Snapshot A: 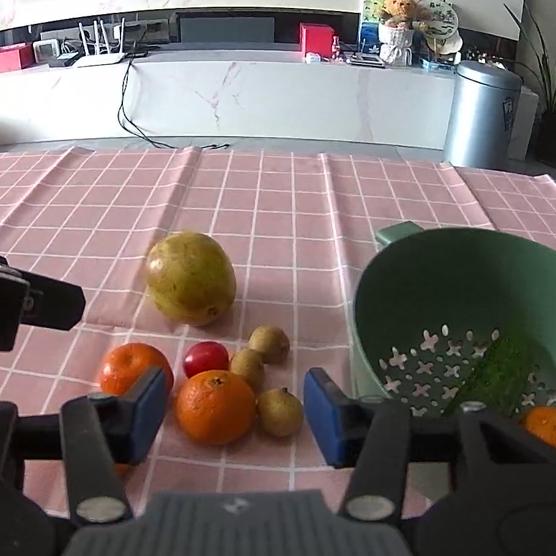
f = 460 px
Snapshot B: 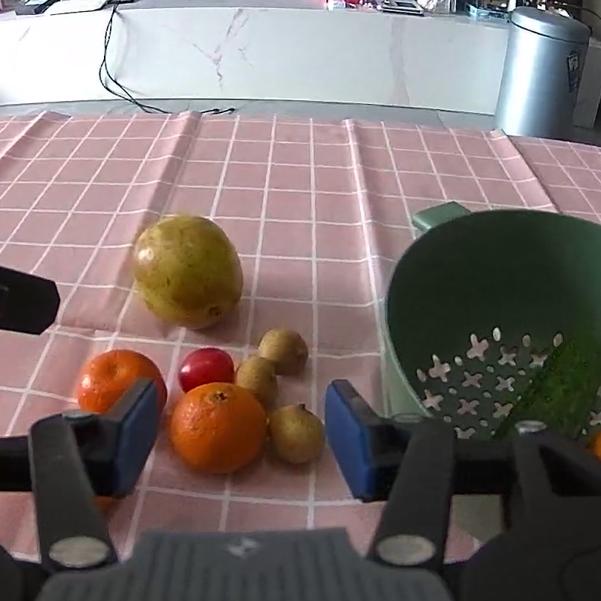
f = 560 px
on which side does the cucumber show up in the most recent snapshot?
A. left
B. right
B
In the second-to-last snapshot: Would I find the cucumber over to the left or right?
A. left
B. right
B
